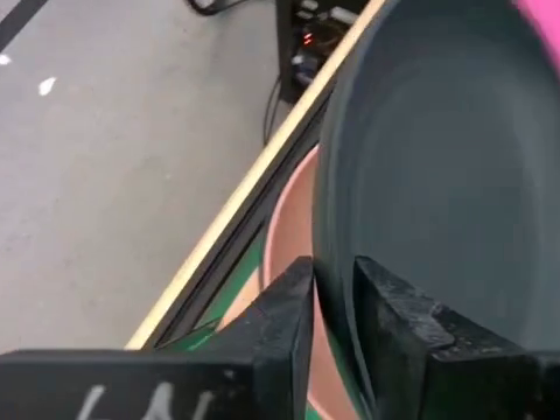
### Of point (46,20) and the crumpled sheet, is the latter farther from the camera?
This image doesn't seem to have a crumpled sheet in it.

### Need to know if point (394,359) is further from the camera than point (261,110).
No.

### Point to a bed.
No bed in view, so I can't say.

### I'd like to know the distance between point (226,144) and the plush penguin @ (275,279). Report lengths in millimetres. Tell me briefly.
There isn't a plush penguin in this view.

